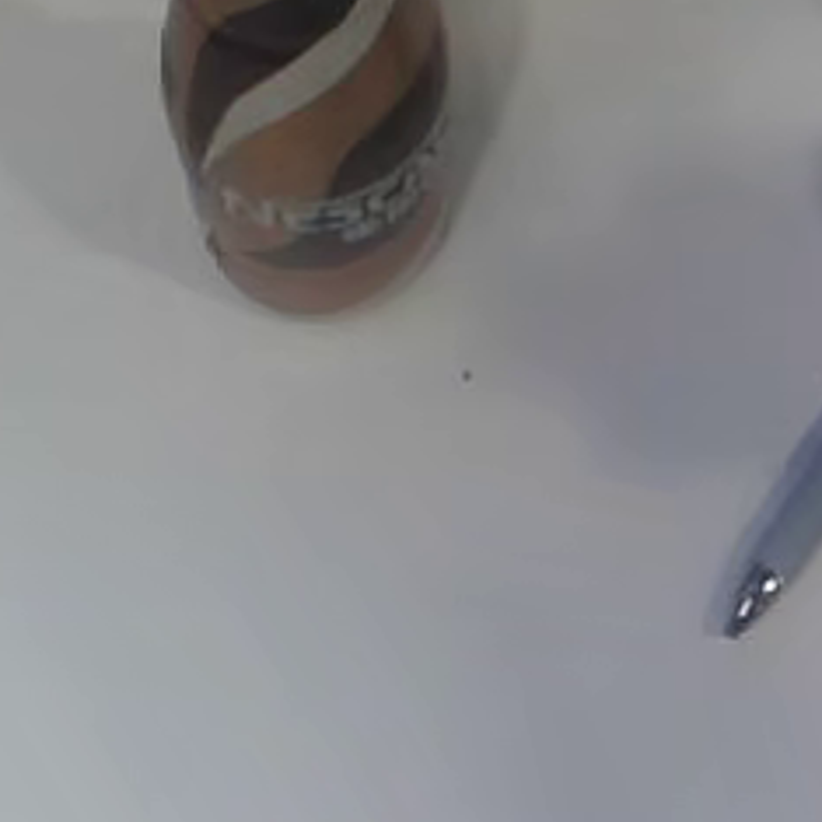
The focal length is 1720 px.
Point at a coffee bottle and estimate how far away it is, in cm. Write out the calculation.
Position in the image: (309, 103)
Edge pixels: (162, 59), (449, 59)
Apparent span = 449 - 162 = 287 px
Physical span: about 5.5 cm
Depth = focal length * physical span / apparent span = 1720 * 5.5 / 287 = 33.0 cm
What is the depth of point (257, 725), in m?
0.385
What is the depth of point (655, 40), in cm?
41.1
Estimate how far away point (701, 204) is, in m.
0.401
